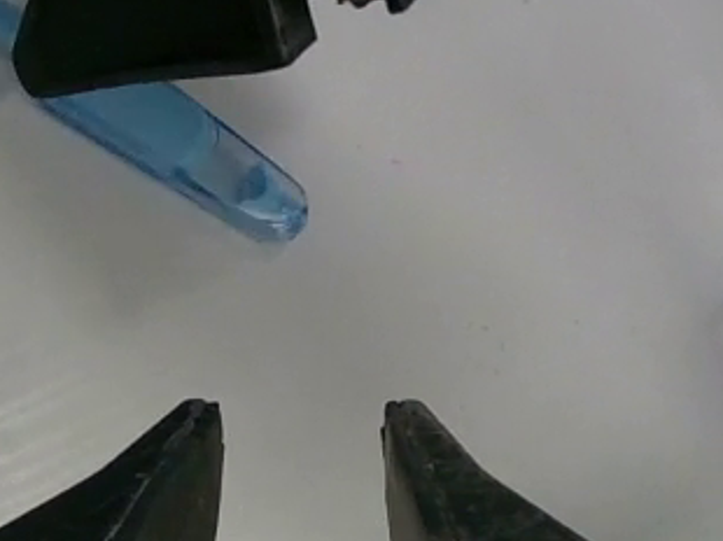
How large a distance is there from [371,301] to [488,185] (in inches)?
3.16

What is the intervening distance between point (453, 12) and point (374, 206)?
103 mm

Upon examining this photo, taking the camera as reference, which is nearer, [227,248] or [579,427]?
[227,248]

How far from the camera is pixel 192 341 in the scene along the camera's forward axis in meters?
0.25

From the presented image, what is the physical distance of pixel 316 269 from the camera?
0.926 feet

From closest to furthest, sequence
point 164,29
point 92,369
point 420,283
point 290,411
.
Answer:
point 164,29, point 92,369, point 290,411, point 420,283

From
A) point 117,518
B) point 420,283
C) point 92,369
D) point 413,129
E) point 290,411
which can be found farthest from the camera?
point 413,129

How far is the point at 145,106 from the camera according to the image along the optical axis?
250 millimetres

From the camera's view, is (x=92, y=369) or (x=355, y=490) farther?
(x=355, y=490)

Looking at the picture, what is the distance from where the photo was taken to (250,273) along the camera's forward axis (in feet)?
0.88

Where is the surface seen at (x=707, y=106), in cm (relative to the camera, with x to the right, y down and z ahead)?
(17.3, -8.2, 46.6)

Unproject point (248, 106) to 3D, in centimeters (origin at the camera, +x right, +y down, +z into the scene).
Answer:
(-3.5, -5.1, 28.6)

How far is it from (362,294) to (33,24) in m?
0.13

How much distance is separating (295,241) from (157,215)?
4.6 centimetres

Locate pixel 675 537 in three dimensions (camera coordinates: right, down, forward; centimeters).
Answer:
(12.0, 10.3, 34.8)

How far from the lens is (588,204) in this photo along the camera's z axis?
380 mm

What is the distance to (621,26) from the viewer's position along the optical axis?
17.25 inches

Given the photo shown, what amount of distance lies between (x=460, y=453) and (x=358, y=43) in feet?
0.77

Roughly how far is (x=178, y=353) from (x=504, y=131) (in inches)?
6.84

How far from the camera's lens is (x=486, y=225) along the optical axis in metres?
0.34

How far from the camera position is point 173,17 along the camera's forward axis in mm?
194

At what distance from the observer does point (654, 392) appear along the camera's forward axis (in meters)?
0.37
